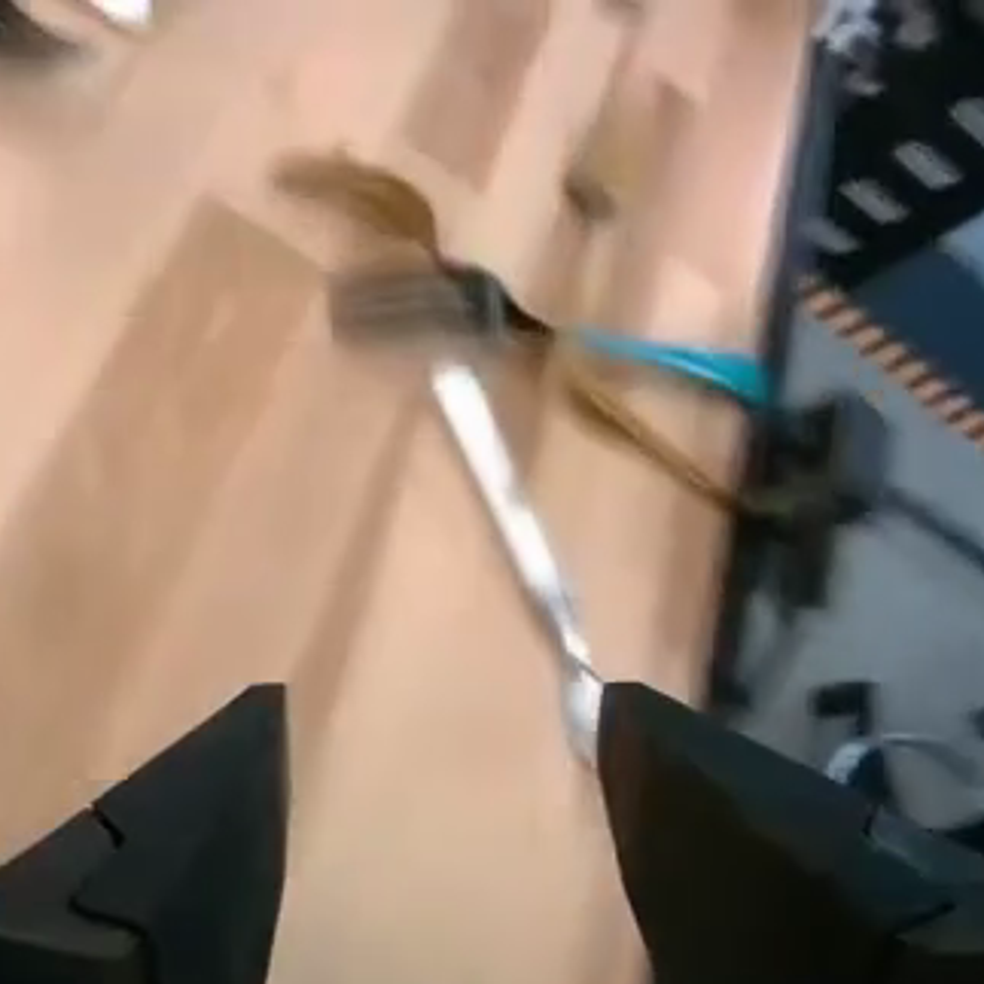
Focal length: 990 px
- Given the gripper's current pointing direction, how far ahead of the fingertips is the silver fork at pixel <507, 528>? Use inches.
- approximately 9 inches
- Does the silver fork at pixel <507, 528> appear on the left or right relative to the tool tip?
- right
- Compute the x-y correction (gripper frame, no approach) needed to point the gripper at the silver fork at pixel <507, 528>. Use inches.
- right by 2 inches / down by 2 inches
